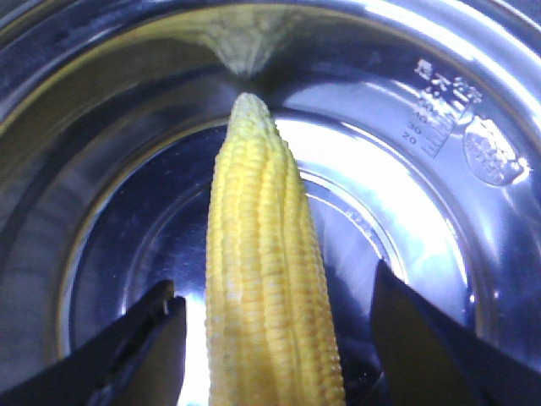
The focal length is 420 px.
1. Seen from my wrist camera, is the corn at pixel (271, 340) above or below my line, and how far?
Down by 0.1 inches
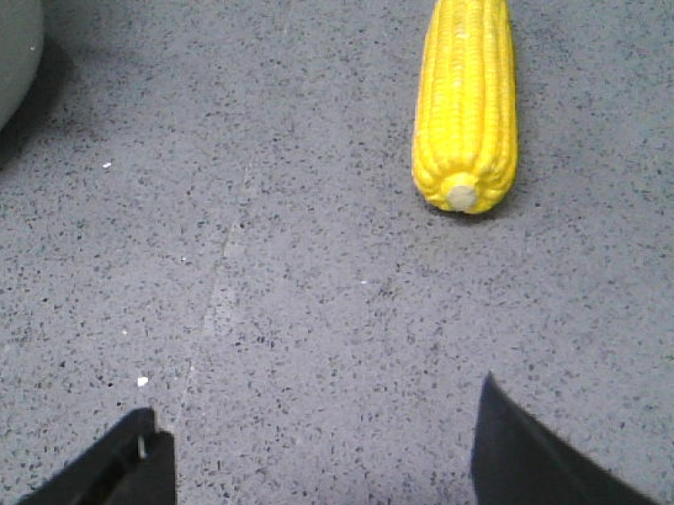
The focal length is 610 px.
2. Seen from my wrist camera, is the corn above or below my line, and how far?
Up by 1.7 inches
